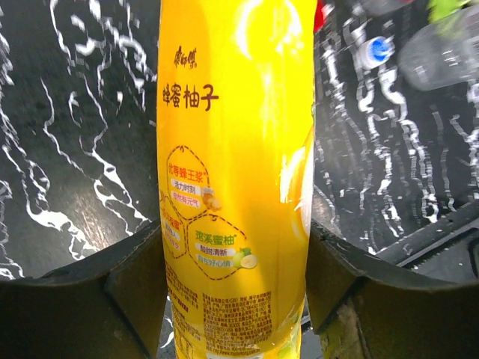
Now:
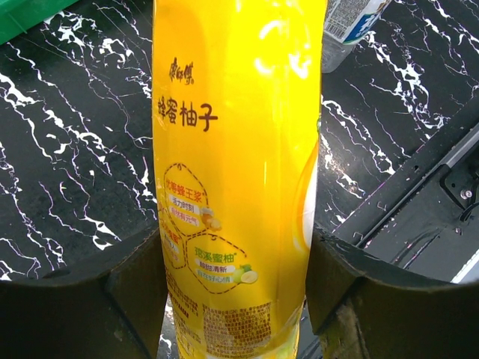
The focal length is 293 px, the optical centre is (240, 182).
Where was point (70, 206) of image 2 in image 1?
[77, 130]
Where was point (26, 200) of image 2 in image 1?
[15, 99]
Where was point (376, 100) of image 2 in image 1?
[450, 140]
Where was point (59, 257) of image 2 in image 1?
[41, 193]
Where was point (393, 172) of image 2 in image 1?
[434, 220]
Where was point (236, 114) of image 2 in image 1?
moved
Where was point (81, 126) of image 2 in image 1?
[125, 28]
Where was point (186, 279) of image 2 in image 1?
moved
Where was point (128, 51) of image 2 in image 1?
out of view
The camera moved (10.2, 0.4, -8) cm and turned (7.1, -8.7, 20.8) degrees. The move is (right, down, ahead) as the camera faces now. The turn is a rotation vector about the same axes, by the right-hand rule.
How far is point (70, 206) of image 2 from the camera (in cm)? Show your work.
In image 1: (77, 130)
Lens distortion: small
Without the rotation = (77, 130) rotated by (-7.1, 8.7, -20.8) degrees = (130, 217)
Parallax in x = 130 - 70 = 60 px
Pixels from centre = 130 - 240 = -110 px
Depth = (focal length * move right - pixels from centre * move ahead) / parallax = (293 * 10.2 - (-110) * (-8)) / 60 = (2988.6 - 880) / 60 = 2108.6 / 60 = 35.1 cm
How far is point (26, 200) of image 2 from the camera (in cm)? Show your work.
In image 1: (15, 99)
Lens distortion: small
Without the rotation = (15, 99) rotated by (-7.1, 8.7, -20.8) degrees = (73, 210)
Parallax in x = 73 - 26 = 47 px
Pixels from centre = 73 - 240 = -167 px
Depth = (focal length * move right - pixels from centre * move ahead) / parallax = (293 * 10.2 - (-167) * (-8)) / 47 = (2988.6 - 1336) / 47 = 1652.6 / 47 = 35.2 cm
